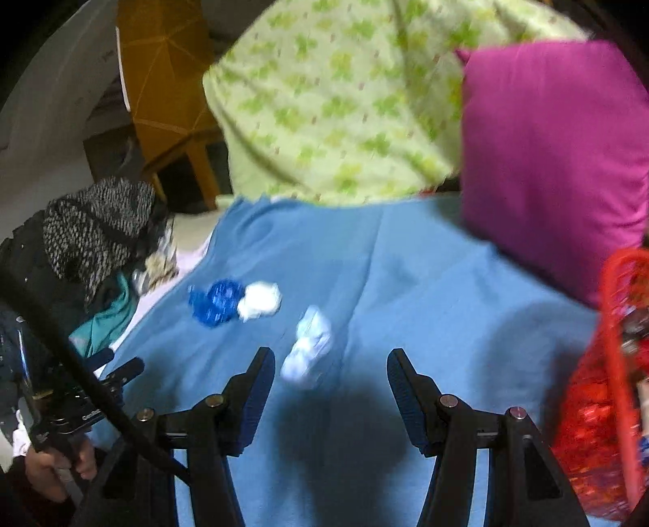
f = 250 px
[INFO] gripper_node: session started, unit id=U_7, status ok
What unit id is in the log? The unit id in the log is U_7.
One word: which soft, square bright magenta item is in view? Pillow
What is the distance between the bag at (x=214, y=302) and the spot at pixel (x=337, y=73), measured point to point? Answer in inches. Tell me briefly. About 36.4 inches.
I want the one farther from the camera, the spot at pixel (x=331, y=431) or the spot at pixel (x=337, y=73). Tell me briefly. That's the spot at pixel (x=337, y=73).
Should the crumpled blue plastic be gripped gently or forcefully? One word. Gently
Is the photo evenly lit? No, the middle is fairly bright while the corners and edges are darker.
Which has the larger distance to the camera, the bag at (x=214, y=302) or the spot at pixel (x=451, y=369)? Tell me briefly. The farther one is the bag at (x=214, y=302).
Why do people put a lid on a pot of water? To make it boil faster
